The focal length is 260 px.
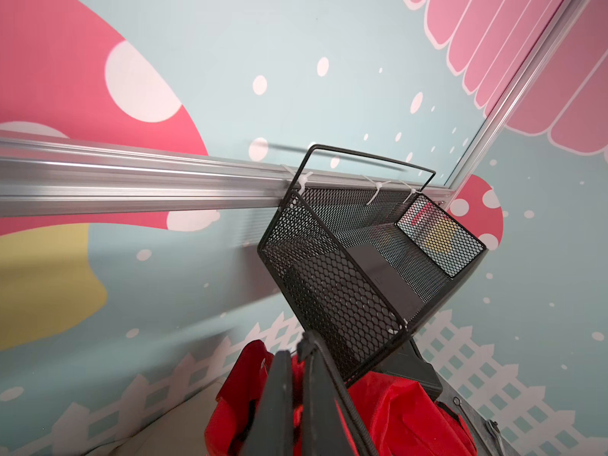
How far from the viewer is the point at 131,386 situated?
34.6cm

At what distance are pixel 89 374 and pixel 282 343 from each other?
408mm

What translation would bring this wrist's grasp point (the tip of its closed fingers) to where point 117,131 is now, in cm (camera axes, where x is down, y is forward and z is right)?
(-11.5, 8.5, -13.5)

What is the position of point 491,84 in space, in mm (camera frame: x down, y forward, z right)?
(-279, 535, 388)

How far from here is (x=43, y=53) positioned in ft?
0.451

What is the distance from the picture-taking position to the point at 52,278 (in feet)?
0.666

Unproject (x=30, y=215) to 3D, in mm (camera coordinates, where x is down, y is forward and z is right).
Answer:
(-7, 147, -165)

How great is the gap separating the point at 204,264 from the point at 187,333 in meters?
0.118

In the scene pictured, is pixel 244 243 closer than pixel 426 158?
Yes

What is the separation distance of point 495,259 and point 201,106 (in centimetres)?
70.6

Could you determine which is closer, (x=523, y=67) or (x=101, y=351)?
(x=101, y=351)

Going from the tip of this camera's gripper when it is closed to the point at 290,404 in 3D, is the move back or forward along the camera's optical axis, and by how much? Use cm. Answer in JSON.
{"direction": "back", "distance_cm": 2.4}

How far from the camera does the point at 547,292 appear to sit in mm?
582

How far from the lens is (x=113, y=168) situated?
6.40 inches

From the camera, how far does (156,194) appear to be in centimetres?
19.4

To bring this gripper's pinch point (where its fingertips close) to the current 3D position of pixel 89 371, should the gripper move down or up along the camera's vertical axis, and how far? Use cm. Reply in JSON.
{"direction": "down", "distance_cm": 10.2}

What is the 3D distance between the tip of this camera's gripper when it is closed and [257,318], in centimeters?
39.6

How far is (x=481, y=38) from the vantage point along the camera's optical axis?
0.421 m

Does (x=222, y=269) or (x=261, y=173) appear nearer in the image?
(x=261, y=173)

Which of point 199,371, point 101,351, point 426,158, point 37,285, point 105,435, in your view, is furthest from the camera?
point 426,158

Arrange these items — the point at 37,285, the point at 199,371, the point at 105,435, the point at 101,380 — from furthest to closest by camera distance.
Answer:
the point at 199,371, the point at 105,435, the point at 101,380, the point at 37,285

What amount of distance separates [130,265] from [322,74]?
0.266 meters

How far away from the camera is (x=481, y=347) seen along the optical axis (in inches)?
26.55

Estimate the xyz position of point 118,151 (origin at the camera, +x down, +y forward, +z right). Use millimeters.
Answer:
(-48, 166, -125)

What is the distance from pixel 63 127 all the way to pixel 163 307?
0.706 ft

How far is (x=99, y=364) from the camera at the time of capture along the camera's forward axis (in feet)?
0.940

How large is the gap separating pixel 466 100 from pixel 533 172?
0.724ft
